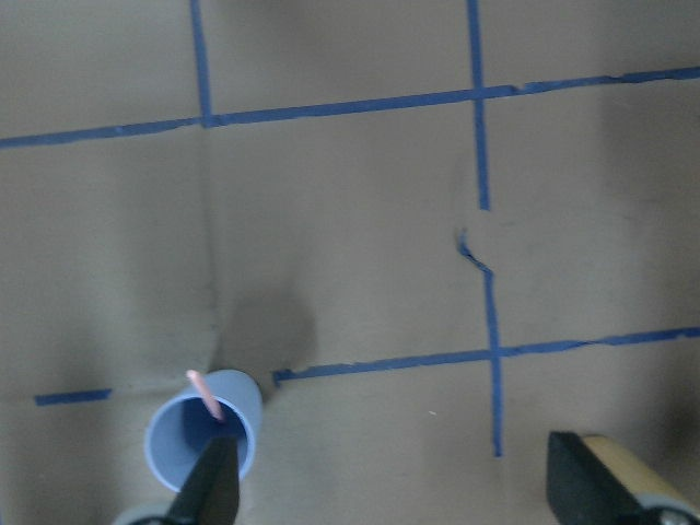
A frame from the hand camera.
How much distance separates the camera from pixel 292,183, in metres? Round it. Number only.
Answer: 0.46
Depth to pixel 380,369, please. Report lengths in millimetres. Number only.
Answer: 471
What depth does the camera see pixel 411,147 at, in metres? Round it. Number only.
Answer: 0.45
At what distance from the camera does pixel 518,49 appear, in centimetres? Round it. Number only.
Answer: 45
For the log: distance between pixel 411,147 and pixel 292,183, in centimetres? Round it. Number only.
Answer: 11
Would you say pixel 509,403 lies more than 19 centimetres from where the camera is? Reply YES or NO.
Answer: YES.
